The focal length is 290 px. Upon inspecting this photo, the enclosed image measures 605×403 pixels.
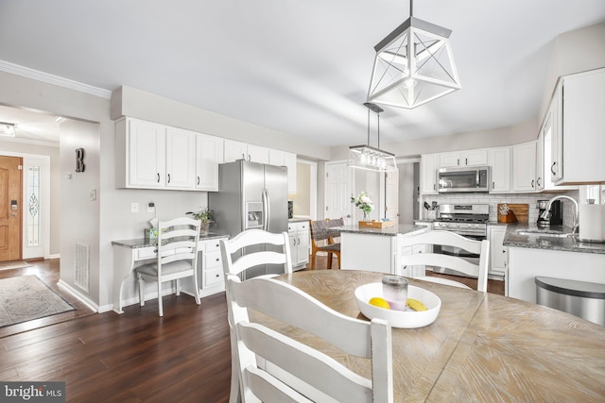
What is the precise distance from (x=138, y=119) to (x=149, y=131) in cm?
17

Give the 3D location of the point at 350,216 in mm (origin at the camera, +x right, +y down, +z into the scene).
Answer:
(1022, 324, 6168)

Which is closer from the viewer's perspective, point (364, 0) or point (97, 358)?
point (364, 0)

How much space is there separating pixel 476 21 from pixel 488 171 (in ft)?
11.2

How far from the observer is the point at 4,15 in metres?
1.96

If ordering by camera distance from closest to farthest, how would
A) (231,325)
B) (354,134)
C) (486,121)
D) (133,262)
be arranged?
(231,325), (133,262), (486,121), (354,134)

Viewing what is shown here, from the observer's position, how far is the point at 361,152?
3.51 meters

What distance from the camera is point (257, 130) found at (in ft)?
15.3

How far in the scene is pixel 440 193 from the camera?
5.20m

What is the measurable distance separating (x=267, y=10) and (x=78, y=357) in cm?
286

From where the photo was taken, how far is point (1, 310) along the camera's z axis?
121 inches

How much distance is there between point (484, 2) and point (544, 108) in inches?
81.8

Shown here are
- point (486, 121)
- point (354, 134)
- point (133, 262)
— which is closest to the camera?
point (133, 262)

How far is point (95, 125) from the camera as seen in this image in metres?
3.26

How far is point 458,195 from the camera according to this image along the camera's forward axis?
5.19m

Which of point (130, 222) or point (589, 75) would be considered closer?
point (589, 75)

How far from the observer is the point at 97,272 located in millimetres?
3148

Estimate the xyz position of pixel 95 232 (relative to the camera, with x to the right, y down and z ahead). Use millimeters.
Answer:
(-2292, 346, 3197)

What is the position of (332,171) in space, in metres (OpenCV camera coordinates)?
(0.66, -0.67, 6.43)

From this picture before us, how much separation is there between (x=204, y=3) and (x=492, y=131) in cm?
481

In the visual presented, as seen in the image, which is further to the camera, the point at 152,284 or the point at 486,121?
the point at 486,121

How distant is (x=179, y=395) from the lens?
5.79ft

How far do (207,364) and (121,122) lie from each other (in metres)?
2.66
